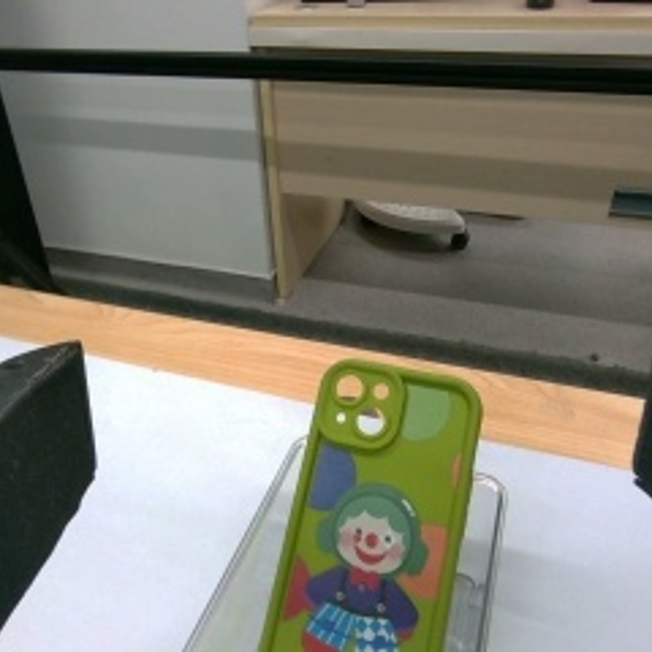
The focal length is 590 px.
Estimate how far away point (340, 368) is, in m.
0.284
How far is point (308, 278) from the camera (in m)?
1.854
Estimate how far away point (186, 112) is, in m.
1.479
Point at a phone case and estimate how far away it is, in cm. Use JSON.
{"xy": [362, 590], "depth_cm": 25.3}
